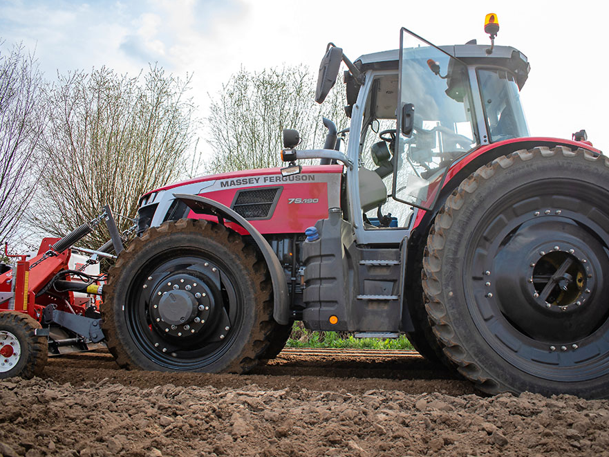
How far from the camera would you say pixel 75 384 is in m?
3.44

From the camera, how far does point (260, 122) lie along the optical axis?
11.7 metres

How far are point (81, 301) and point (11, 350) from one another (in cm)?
196

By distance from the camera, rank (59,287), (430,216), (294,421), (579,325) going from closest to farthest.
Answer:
(294,421)
(579,325)
(430,216)
(59,287)

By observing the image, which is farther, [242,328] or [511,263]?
[242,328]

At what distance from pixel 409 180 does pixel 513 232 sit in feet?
2.73

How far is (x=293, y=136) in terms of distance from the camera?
335 centimetres

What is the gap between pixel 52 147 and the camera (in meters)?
11.2

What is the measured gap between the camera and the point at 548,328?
273 centimetres

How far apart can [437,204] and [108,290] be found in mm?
2518

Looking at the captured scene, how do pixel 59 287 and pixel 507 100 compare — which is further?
pixel 59 287

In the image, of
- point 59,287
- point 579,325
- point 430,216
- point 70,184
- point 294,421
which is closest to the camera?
point 294,421

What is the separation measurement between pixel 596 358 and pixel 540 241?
72cm

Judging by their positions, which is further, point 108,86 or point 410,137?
point 108,86

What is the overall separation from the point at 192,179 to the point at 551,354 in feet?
10.3

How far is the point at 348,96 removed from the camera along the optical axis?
159 inches

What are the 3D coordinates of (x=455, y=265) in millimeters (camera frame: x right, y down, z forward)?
(883, 218, 2772)

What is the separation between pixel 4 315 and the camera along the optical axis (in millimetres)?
3717

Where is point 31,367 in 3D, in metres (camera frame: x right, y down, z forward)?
(-1.99, 1.02, 3.59)

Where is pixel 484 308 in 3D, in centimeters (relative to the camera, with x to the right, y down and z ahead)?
(106, 47, 280)

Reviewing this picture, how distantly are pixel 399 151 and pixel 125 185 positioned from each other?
9454 millimetres

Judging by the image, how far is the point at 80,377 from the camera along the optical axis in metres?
3.64

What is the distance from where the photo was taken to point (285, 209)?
3.88 m
